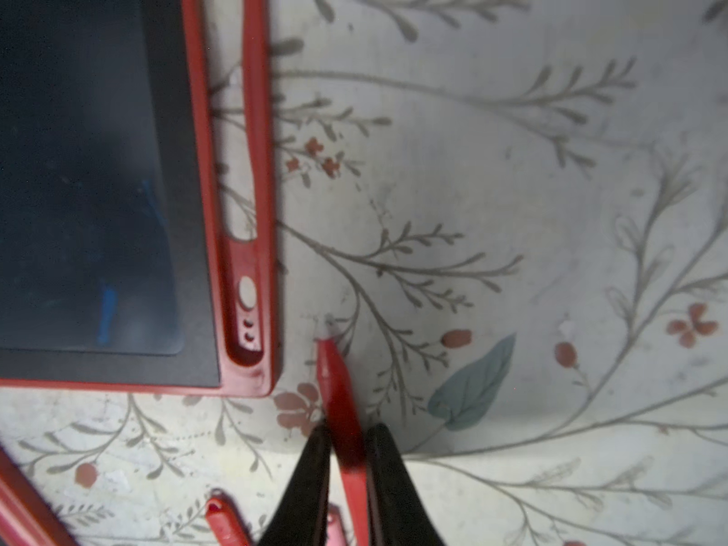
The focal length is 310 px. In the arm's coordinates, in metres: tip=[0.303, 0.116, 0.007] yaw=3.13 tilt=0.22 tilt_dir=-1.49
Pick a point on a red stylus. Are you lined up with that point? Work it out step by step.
Red stylus: at (335, 383)
Spot straight below the gripper: (356, 441)
Gap right in the picture ≈ -0.006 m
Gap up in the picture ≈ 0.020 m
Picture right, in the arm's axes = (cos(yaw), sin(yaw)) = (cos(3.13), sin(3.13)) = (-1.000, 0.012)
Picture up, in the arm's axes = (-sin(yaw), cos(yaw)) = (-0.012, -1.000)
Move = gap right × picture right + gap up × picture up = -0.006 × (-1.000, 0.012) + 0.020 × (-0.012, -1.000) = (0.006, -0.020) m
New position = tip + move = (0.303, 0.116) + (0.006, -0.020) = (0.309, 0.096) m
Distance to move = √(0.006² + (-0.020)²) = 0.021 m
Lined up (within 0.02 m)? 0.021 ≥ 0.02, so no
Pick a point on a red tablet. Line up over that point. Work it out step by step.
Red tablet: at (89, 266)
Spot straight below the gripper: (356, 441)
Gap right in the picture ≈ -0.070 m
Gap up in the picture ≈ 0.052 m
Picture right, in the arm's axes = (cos(yaw), sin(yaw)) = (cos(3.13), sin(3.13)) = (-1.000, 0.012)
Picture up, in the arm's axes = (-sin(yaw), cos(yaw)) = (-0.012, -1.000)
Move = gap right × picture right + gap up × picture up = -0.070 × (-1.000, 0.012) + 0.052 × (-0.012, -1.000) = (0.069, -0.053) m
New position = tip + move = (0.303, 0.116) + (0.069, -0.053) = (0.372, 0.063) m
Distance to move = √(0.069² + (-0.053)²) = 0.087 m
Lined up to begin with (within 0.02 m)? 0.087 ≥ 0.02, so no
